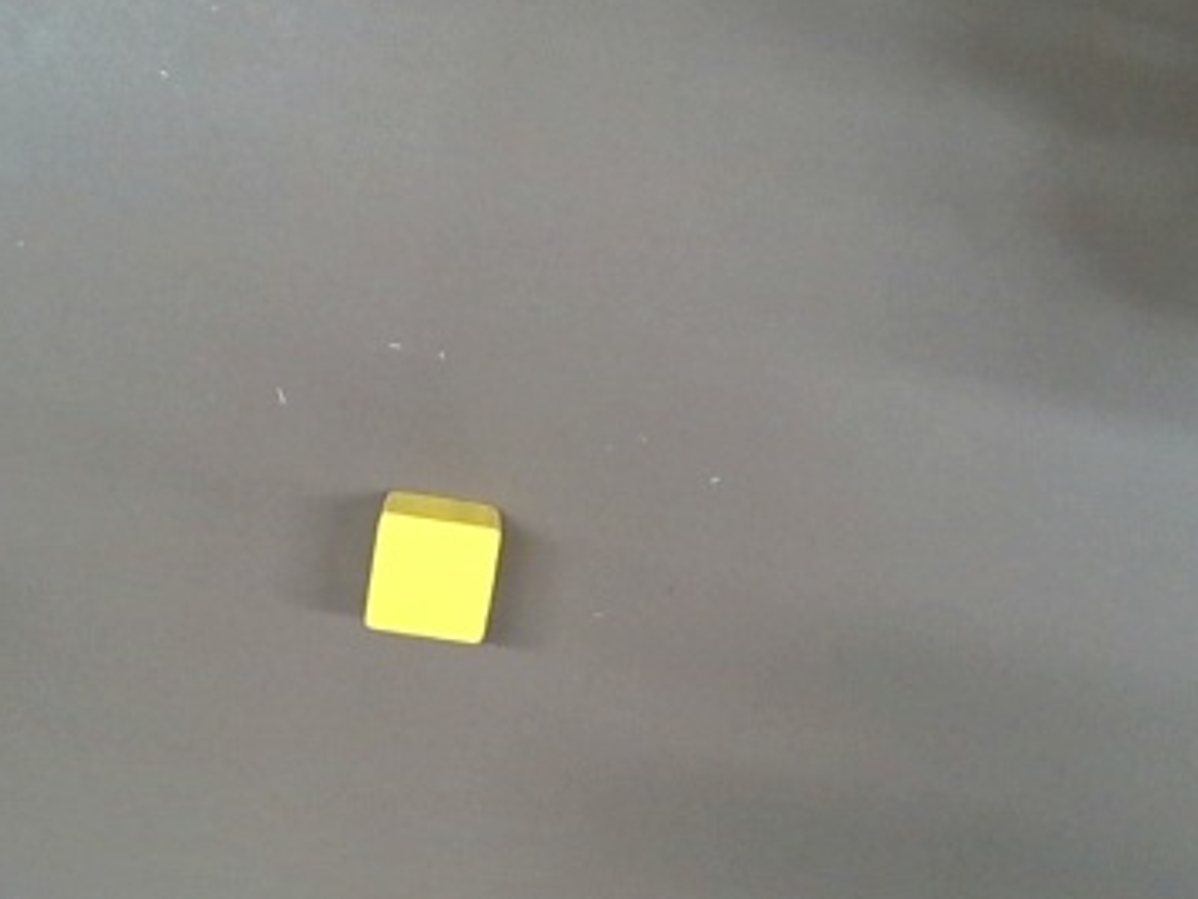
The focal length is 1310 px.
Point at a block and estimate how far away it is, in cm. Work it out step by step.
Pixel: (435, 570)
Edges: (424, 636), (445, 497)
Size in pixels = √((445 − 424)² + (636 − 497)²) = 141 px
Actual size ≈ 5.9 cm
Depth = focal length × actual size / size in pixels = 1310 × 5.9 / 141 = 54.8 cm
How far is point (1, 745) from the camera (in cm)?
59.7
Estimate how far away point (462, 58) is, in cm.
54.0
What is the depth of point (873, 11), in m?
0.535
